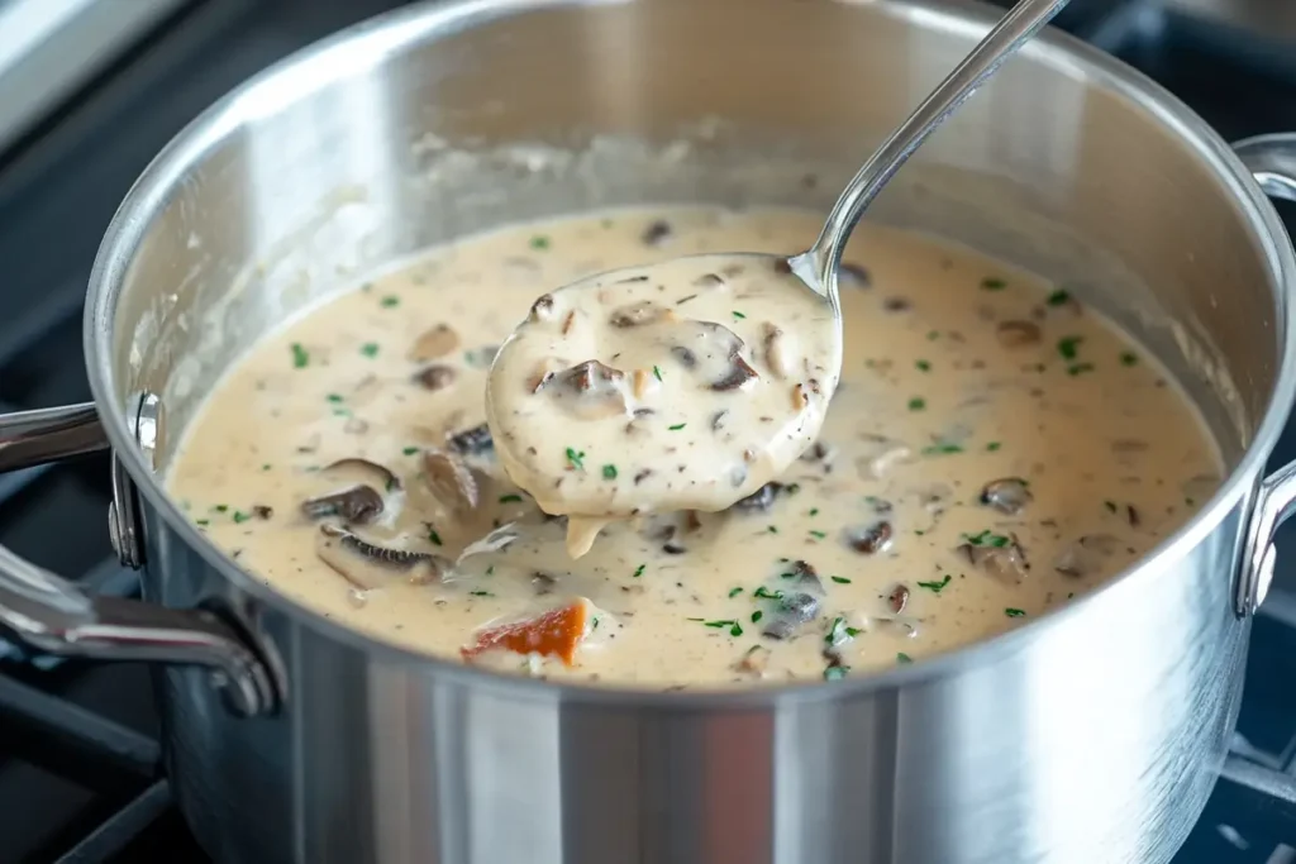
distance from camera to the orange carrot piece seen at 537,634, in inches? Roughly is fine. ~23 inches
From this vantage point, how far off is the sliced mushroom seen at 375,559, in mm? ~613 millimeters
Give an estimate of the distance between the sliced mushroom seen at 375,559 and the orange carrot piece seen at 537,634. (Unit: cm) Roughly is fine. ~5 centimeters
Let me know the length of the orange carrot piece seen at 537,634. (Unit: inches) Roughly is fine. ~1 inch
